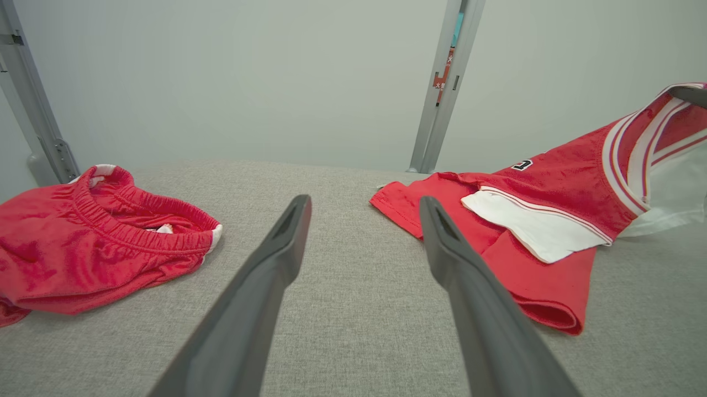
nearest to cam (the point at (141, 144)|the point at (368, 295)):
The point at (368, 295)
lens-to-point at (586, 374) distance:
19.0 cm
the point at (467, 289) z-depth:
6.9 cm
